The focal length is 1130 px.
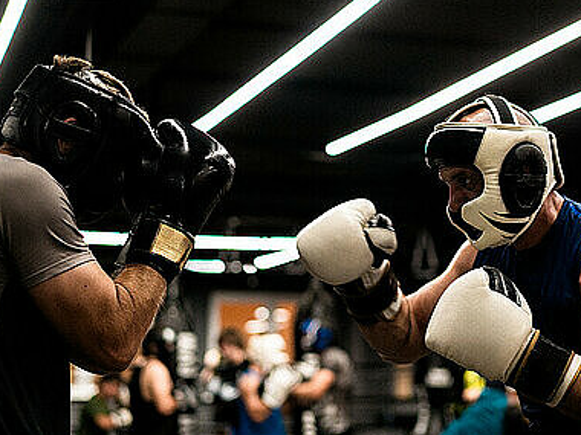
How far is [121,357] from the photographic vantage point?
6.43ft

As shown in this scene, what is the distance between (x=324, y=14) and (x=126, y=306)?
4.38 metres

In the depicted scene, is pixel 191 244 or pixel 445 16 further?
pixel 445 16

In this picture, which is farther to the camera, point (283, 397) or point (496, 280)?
point (283, 397)

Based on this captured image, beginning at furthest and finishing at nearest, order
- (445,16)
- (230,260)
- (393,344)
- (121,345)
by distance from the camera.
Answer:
(230,260) > (445,16) > (393,344) > (121,345)

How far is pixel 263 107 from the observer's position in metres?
10.3

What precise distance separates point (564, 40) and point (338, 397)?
158 inches

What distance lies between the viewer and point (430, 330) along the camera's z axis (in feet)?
7.47

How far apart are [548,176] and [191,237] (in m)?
0.78

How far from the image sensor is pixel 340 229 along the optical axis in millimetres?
2665

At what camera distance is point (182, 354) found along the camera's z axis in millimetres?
9605

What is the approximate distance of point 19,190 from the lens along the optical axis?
6.33 feet

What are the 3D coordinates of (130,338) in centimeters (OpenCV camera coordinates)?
(-27, 21, 195)

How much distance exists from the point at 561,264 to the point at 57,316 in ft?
3.50

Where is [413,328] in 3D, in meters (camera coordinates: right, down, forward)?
(0.30, 0.28, 2.79)

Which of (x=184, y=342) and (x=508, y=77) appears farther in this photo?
(x=184, y=342)

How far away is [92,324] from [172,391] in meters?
6.54

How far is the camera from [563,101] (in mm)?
7491

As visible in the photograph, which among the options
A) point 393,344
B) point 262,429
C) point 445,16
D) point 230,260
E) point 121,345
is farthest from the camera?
point 230,260

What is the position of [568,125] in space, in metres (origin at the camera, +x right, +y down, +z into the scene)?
(2.49, -0.82, 10.01)

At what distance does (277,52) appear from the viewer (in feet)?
22.4

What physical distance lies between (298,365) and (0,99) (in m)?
3.12

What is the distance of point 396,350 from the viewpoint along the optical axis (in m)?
2.77
